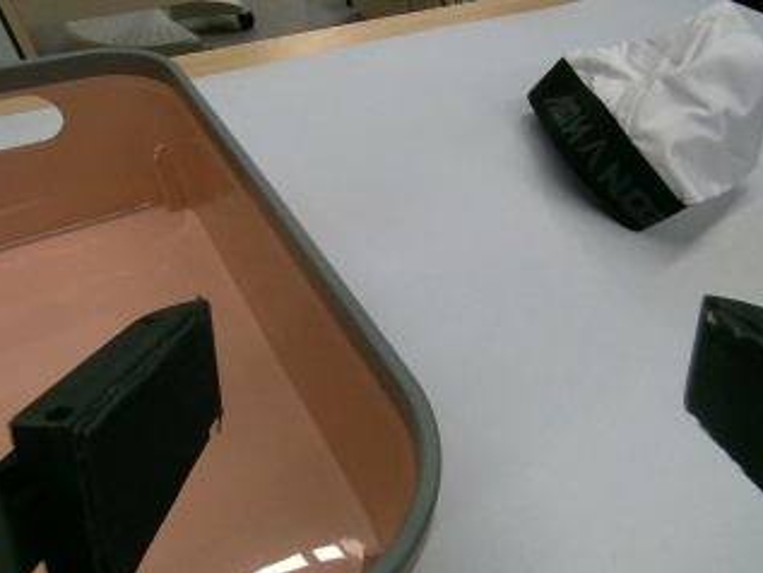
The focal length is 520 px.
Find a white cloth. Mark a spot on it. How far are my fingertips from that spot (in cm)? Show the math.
Where the fingertips would meet: pixel (439, 323), depth ≈ 11.4 cm
White cloth: pixel (682, 80), depth ≈ 28.2 cm
Forward = object depth - fingertip depth = 28.2 - 11.4 = 16.8 cm
Right of the fingertips ≈ 14.6 cm
Down from the fingertips ≈ -12.1 cm
Straight-line distance = √(forward² + right² + down²) = √(16.8² + 14.6² + (-12.1)²) = 25.3 cm
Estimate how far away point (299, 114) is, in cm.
38.5
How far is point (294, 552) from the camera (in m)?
0.18
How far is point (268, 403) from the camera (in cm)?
22.2
